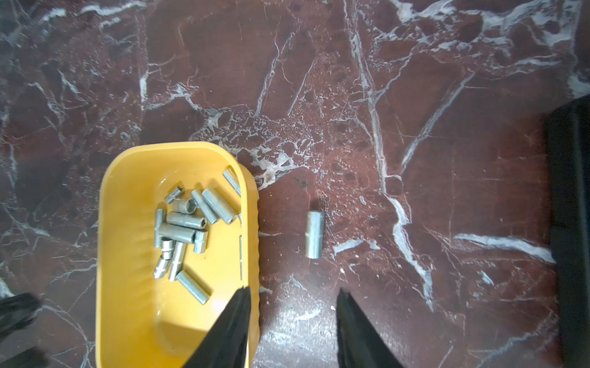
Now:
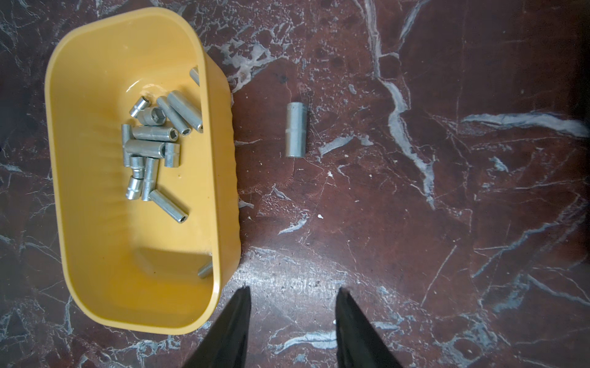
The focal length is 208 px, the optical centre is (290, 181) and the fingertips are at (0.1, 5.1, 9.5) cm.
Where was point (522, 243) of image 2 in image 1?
[508, 348]
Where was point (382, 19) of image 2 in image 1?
[388, 147]
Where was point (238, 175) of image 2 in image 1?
[260, 264]
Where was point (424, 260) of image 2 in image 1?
[425, 357]
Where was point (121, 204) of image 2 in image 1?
[148, 281]
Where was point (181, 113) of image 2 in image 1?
[213, 207]
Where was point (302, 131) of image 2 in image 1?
[319, 236]
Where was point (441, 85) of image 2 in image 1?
[436, 206]
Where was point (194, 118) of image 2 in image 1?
[225, 213]
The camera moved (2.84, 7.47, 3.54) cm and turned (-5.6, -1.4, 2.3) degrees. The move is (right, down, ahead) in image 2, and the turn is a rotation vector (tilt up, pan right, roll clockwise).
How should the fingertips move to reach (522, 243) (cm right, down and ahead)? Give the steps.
Same point in image 1: (508, 348)
Lens distortion: small, but non-square pixels can throw off triangulation
Depth by eye ≈ 17.2 cm
Right of the camera ≈ 19.3 cm
Down from the camera ≈ 4.8 cm
Offset = (right, down, depth) − fingertips = (19.3, 4.8, 17.2) − (0.1, 5.1, 9.5) = (19.2, -0.3, 7.7) cm
Between the fingers? no
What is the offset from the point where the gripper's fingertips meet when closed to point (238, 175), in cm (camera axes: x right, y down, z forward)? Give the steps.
Same point in image 1: (260, 264)
Lens distortion: small, but non-square pixels can throw off triangulation
Depth by eye ≈ 22.3 cm
Right of the camera = (x − centre x) × depth / focal length = (238 − 290) × 22.3 / 208 = -5.6 cm
Down from the camera = (y − centre y) × depth / focal length = (175 − 181) × 22.3 / 208 = -0.6 cm
Offset = (right, down, depth) − fingertips = (-5.6, -0.6, 22.3) − (0.1, 5.1, 9.5) = (-5.7, -5.7, 12.8) cm
Between the fingers? no
